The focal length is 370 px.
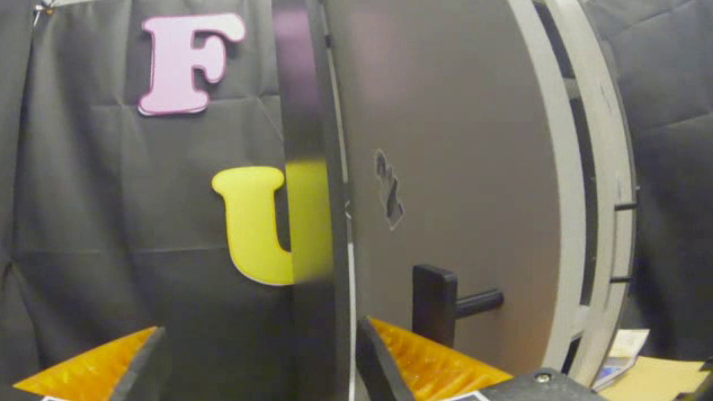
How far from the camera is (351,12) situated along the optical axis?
33.1 cm

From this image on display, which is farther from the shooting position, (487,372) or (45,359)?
(45,359)

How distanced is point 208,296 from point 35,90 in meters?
0.823

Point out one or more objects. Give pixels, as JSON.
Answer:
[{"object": "shoe cabinet", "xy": [555, 80]}]

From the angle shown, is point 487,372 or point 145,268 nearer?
point 487,372

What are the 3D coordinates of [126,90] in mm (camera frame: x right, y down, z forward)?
(-599, -323, 766)

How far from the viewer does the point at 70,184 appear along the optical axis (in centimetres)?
69.9

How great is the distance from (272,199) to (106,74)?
61.2 cm

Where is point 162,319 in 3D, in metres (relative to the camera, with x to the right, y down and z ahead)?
(-0.456, 0.360, 0.767)

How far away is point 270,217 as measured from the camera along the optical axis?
827mm

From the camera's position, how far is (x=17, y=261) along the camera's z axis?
63.0 cm

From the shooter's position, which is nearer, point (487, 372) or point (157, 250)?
point (487, 372)

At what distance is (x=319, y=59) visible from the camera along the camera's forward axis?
0.386 metres

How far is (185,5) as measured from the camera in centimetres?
83.2

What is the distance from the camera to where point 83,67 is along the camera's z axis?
2.371 feet

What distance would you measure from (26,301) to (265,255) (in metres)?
0.693

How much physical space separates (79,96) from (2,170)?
0.323m

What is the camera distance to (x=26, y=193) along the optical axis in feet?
2.130
